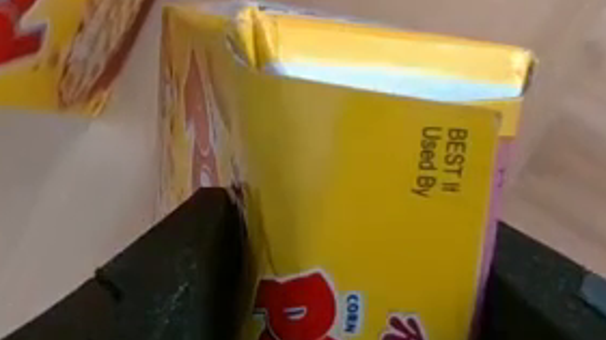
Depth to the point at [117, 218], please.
The point at [117, 218] sits about 23.1cm away.
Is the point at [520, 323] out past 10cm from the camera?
No
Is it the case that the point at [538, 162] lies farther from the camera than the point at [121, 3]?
Yes
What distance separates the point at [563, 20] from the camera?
21.0cm, roughly.
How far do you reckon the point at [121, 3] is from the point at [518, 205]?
approx 23.1cm
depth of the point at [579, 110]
Maybe 35.1cm.
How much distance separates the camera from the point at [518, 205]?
It's roughly 35.6cm from the lens.
